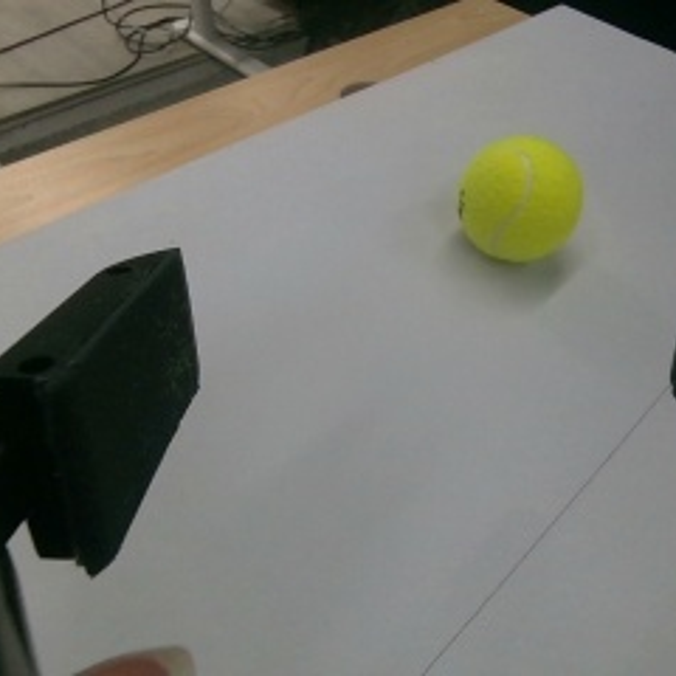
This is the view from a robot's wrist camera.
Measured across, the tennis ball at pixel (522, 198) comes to 2.4 in.
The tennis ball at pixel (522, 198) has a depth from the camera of 11.9 in.
